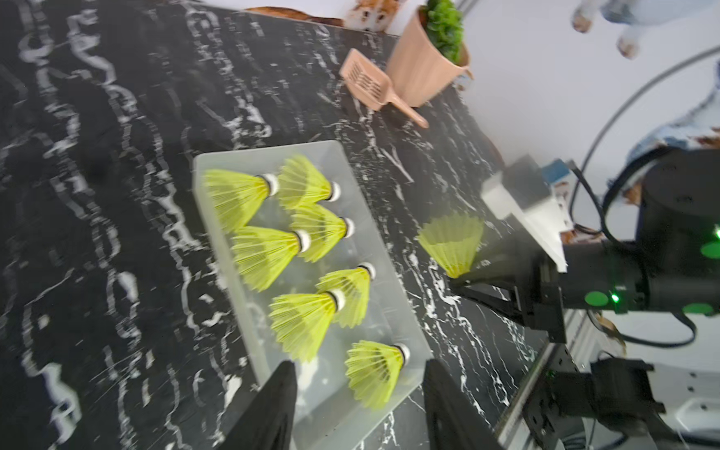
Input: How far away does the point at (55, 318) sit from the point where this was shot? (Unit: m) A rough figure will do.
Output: It's roughly 0.22 meters from the lens.
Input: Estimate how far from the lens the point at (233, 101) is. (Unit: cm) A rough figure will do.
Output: Somewhere near 37 centimeters.
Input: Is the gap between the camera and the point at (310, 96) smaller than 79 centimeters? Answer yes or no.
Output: Yes
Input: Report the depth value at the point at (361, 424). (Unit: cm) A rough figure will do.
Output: Roughly 28 centimeters.
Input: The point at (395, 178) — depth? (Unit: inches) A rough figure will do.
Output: The camera is 19 inches from the point at (395, 178).
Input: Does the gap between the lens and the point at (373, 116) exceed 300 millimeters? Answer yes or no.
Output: Yes
